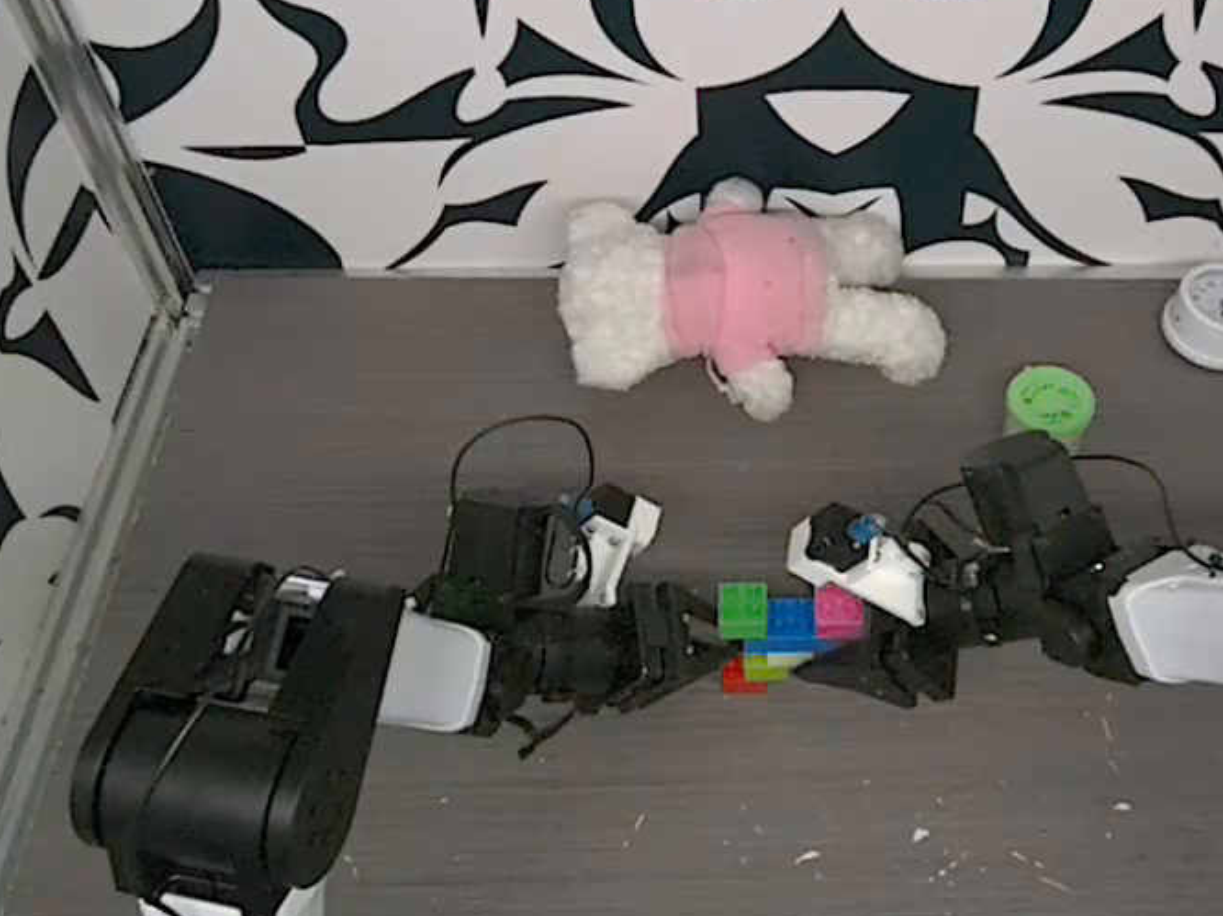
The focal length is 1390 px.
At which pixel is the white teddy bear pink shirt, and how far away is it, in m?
(744, 285), 1.095 m
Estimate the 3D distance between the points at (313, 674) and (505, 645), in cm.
24.4
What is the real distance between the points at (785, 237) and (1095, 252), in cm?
32.5
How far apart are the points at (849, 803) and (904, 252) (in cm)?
51.3
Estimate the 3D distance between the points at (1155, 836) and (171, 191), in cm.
94.8
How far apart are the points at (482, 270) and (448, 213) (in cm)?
6.5
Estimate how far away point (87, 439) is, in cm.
115.8
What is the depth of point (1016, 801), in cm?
92.8
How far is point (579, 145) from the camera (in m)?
1.17
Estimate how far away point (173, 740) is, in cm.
49.4
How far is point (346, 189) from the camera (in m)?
1.20
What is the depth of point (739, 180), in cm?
118.4
